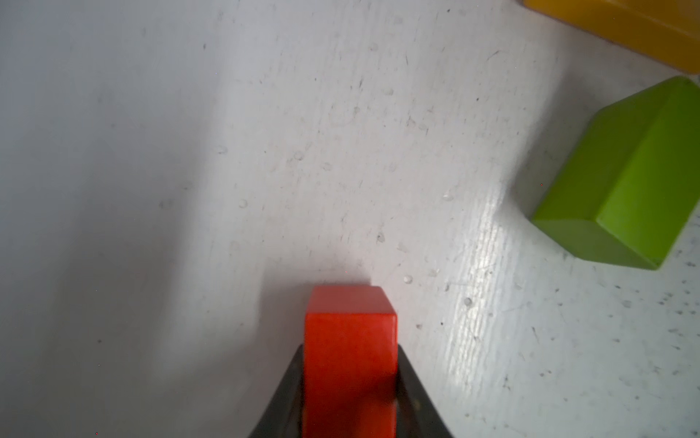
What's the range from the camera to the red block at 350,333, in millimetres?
75 mm

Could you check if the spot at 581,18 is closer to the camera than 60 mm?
No

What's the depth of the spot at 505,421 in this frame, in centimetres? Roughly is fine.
11 cm

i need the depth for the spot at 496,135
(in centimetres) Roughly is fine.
11 cm

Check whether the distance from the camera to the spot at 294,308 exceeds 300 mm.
No

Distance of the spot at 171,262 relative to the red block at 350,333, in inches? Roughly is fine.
3 in

